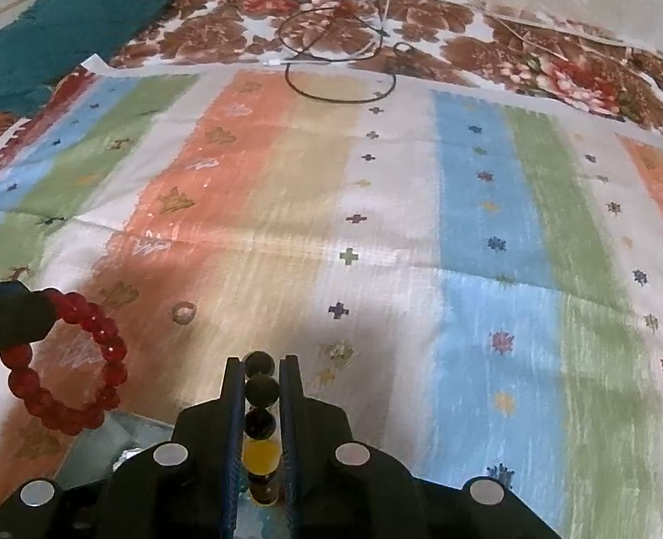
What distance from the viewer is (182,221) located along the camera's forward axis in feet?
1.36

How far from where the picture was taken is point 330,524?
6.6 cm

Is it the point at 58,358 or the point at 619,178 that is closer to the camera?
the point at 58,358

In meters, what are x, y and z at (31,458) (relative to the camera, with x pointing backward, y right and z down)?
(-0.234, -0.211, 0.140)

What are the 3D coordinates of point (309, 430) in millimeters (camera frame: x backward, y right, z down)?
(-87, -4, 34)

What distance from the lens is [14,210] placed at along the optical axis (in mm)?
429

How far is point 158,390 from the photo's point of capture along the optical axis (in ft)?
0.96

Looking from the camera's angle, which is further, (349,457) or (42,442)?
(42,442)

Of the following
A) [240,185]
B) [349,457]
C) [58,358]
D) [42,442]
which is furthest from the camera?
[240,185]

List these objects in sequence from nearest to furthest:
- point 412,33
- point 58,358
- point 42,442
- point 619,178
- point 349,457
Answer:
point 349,457 → point 42,442 → point 58,358 → point 619,178 → point 412,33

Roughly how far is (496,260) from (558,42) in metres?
0.68

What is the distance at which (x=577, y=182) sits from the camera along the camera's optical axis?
49.9 cm

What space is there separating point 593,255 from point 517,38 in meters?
0.59

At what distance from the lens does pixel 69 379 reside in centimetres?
28.0

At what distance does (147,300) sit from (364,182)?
0.26 meters

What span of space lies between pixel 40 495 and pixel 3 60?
3.111ft

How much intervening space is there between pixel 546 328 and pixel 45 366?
0.42 m

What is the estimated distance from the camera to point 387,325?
0.34 m

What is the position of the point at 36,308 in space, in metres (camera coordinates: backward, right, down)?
(-0.126, -0.104, 0.014)

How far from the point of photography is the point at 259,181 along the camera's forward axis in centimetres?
46.5

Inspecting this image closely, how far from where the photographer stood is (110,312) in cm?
33.4

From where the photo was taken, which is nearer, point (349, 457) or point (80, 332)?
point (349, 457)

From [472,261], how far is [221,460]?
0.35 m
